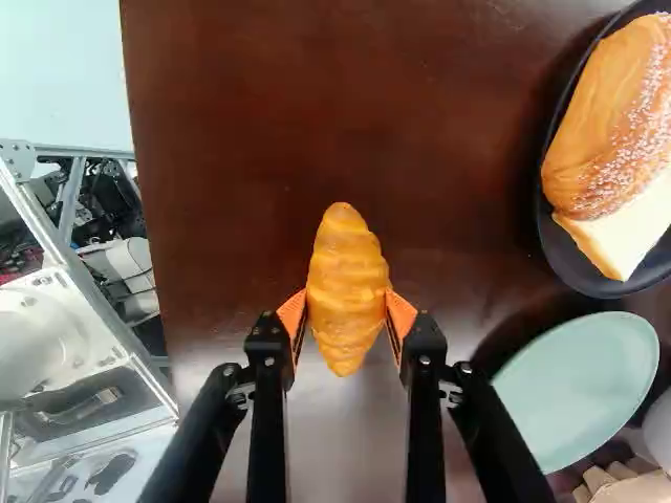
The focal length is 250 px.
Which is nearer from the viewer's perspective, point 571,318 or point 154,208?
point 154,208

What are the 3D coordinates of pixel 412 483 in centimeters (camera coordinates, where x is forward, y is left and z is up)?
(7.9, -2.1, -7.2)

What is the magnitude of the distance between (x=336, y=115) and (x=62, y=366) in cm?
57.3

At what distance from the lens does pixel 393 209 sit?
0.204m

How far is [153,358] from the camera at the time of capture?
1.526 ft

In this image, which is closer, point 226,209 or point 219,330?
point 226,209

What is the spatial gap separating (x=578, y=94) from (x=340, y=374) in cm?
27.4

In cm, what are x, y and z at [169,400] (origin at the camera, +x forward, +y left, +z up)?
(48.1, 34.1, -27.3)

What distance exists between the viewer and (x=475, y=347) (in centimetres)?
26.6

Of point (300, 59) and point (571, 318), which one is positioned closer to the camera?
point (300, 59)

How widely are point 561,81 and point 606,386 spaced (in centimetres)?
37.1

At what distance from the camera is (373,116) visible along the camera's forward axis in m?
0.180

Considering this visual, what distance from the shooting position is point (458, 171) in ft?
0.664

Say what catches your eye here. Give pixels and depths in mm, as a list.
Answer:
- green plate (578,381): 305 mm
- croissant (345,276): 172 mm
- dark plate (568,260): 239 mm
- desk (230,158): 174 mm

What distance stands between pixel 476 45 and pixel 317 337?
9.53 inches

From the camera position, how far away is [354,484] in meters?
0.307

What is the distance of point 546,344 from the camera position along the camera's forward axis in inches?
10.54

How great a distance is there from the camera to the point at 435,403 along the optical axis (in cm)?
10.5
